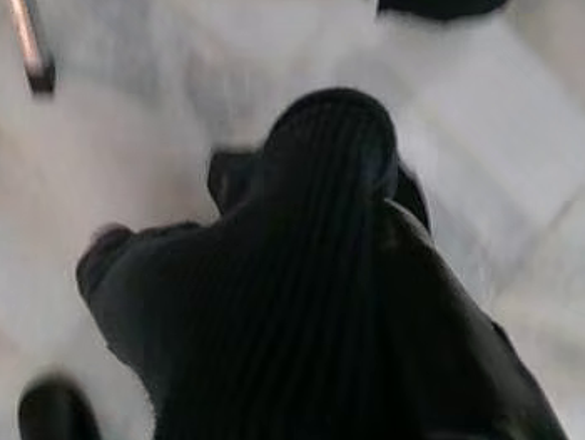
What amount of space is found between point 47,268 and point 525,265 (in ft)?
1.48

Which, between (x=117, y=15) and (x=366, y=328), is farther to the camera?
(x=117, y=15)

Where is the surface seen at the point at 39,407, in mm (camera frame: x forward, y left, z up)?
(590, 225, -166)

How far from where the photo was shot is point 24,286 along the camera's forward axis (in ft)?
2.06

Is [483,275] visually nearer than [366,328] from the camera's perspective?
No

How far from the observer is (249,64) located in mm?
649

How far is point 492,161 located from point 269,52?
0.23 meters

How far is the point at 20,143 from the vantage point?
25.00 inches

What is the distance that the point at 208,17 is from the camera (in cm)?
65.0

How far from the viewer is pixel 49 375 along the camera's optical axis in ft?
2.06

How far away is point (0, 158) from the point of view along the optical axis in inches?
24.94

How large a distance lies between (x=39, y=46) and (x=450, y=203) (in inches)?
16.30

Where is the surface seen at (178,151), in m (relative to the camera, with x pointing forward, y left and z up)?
(0.642, 0.111, 0.067)

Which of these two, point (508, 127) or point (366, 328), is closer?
point (366, 328)

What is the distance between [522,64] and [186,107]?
32.6 cm

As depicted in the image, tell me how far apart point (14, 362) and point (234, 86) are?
0.34 m

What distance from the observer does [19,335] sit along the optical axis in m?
0.63

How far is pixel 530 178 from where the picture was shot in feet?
2.15

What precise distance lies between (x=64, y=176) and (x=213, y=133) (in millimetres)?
151

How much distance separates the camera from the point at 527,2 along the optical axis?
66.2 centimetres

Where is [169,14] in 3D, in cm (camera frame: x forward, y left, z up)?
(64.9, 12.2, 20.5)
